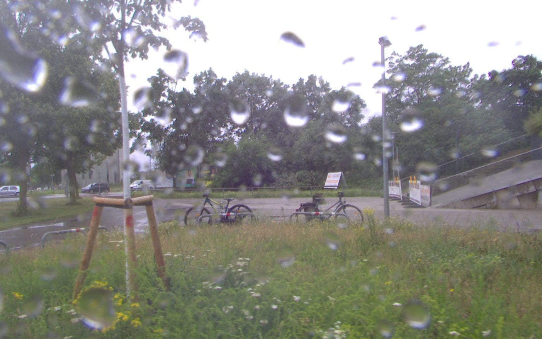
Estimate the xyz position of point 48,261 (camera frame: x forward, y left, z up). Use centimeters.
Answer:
(581, 352, -139)

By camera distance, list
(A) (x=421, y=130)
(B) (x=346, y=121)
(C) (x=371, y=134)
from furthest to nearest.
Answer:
(B) (x=346, y=121) > (C) (x=371, y=134) > (A) (x=421, y=130)

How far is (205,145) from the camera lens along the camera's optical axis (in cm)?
5352

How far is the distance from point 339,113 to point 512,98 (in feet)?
61.3

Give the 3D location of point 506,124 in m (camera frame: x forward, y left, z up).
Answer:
(37.67, -22.66, 4.14)

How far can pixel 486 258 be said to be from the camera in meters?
4.61

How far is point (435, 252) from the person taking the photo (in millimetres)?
5212

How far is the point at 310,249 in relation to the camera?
616cm

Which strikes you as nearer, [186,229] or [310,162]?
[186,229]

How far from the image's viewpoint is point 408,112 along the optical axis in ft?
146

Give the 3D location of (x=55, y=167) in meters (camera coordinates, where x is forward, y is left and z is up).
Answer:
(26.67, 15.47, 0.12)

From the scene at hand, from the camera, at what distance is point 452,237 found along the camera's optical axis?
6.69m

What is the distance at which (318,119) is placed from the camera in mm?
55217

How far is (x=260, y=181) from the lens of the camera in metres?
43.4

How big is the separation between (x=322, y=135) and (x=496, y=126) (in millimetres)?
16559

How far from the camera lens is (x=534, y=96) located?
41.0 meters

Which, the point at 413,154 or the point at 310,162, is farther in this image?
the point at 310,162

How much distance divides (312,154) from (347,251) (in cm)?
3597

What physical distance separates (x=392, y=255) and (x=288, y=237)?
1.97m

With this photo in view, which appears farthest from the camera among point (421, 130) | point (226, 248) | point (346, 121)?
point (346, 121)

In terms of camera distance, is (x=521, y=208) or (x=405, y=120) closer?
(x=521, y=208)

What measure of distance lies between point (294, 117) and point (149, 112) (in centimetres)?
1929

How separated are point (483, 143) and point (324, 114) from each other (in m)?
18.3
